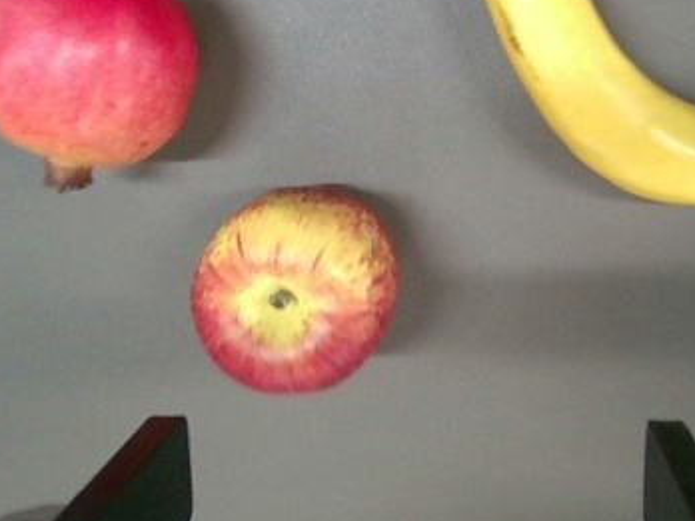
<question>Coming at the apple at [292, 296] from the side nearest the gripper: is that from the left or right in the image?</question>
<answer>right</answer>
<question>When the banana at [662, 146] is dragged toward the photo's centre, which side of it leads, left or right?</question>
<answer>left</answer>
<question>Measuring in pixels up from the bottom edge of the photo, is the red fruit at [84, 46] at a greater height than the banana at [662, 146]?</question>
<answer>yes</answer>
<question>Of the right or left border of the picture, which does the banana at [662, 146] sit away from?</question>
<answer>left</answer>
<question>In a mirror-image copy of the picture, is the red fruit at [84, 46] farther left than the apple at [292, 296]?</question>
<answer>no</answer>
